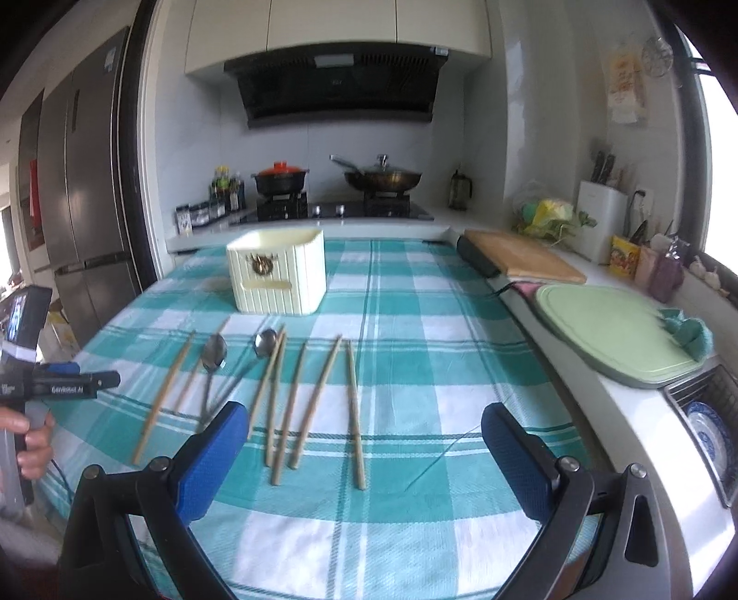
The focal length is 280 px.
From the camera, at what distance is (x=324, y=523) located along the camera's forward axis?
19.3cm

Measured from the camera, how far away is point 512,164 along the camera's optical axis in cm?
81.3

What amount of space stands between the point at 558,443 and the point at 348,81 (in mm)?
1383

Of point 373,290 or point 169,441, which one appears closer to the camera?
point 169,441

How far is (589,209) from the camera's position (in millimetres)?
629

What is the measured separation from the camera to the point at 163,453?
9.07 inches

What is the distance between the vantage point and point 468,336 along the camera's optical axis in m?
0.433

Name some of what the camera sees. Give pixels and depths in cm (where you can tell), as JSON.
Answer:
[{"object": "chopsticks", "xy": [353, 406], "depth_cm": 31.3}, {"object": "pot", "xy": [282, 180], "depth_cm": 100.5}, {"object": "pan", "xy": [383, 178], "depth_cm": 95.8}, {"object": "green board", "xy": [614, 333]}, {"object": "blue plate", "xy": [715, 439]}, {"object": "wooden cutting board", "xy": [521, 259], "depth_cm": 54.1}]

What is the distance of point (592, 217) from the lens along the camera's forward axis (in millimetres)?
620

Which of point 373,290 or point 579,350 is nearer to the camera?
point 579,350

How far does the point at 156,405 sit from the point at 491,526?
0.408 meters

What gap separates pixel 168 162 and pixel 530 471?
4.144ft

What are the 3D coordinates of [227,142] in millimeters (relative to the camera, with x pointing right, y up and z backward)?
(-721, 934, -1160)

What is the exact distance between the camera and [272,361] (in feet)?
1.240

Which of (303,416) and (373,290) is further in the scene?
(373,290)

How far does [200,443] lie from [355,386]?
0.271 meters

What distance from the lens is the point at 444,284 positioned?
0.605 meters

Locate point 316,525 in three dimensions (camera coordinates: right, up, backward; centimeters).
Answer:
(-4.0, -17.4, -19.0)
